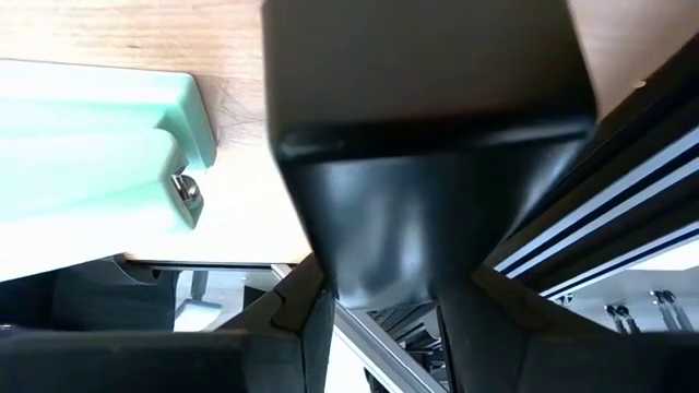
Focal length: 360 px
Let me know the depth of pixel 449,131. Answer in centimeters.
about 4.0 cm

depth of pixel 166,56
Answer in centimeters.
about 8.5 cm

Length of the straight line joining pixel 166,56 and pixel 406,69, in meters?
about 0.070 m

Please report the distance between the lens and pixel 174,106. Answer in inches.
about 3.6 in

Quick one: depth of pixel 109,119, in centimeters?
about 8.9 cm

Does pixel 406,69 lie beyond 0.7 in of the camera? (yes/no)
yes

